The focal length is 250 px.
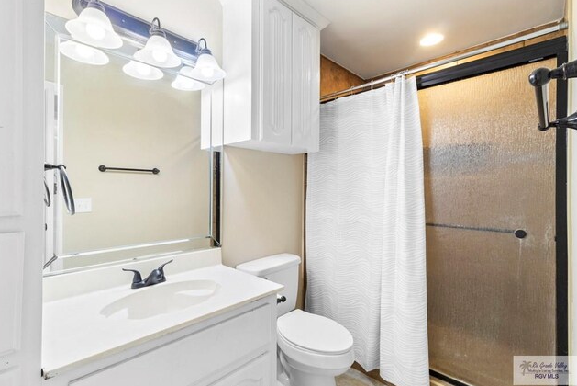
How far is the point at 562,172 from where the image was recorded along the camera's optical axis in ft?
3.91

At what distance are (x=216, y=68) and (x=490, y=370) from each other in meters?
2.26

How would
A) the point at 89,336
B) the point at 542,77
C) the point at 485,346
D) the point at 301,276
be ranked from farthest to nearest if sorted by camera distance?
the point at 301,276, the point at 485,346, the point at 89,336, the point at 542,77

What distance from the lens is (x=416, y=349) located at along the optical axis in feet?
4.71

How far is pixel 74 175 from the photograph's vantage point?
106 centimetres

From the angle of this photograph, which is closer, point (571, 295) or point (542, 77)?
point (542, 77)

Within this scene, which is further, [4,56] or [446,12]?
[446,12]

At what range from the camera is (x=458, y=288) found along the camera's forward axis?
154cm

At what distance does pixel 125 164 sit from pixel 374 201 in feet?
4.65

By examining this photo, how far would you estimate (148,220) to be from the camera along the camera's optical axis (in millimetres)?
1261

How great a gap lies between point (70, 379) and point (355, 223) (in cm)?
153

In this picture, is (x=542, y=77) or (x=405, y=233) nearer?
(x=542, y=77)

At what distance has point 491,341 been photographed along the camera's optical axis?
144cm

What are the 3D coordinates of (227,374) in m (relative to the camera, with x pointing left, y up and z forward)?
(0.23, -0.67, 0.94)

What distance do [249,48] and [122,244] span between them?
3.80 feet

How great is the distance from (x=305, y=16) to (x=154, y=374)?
6.31ft

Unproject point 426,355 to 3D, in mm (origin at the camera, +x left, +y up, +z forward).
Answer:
(-774, -911, 1442)

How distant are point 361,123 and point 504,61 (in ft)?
2.52

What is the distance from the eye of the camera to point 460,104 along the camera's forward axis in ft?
4.86

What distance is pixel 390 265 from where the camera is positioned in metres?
1.56

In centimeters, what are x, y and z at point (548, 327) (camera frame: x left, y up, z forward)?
(-129, -67, 127)

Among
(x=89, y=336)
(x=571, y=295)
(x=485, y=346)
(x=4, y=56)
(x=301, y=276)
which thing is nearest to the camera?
(x=4, y=56)

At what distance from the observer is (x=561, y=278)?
3.93ft
